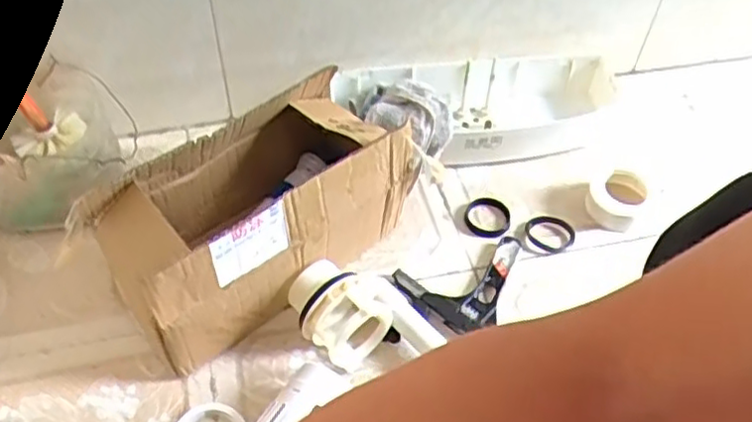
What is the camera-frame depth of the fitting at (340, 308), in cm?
69.7
